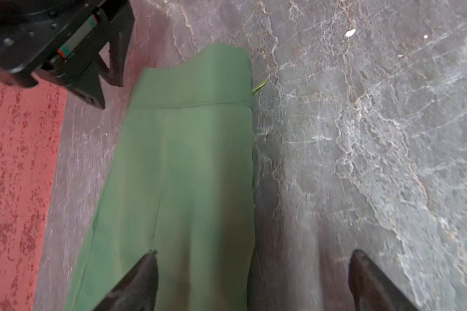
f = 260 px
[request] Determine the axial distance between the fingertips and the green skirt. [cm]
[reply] 8 centimetres
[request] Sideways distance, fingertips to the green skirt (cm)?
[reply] 5 centimetres left
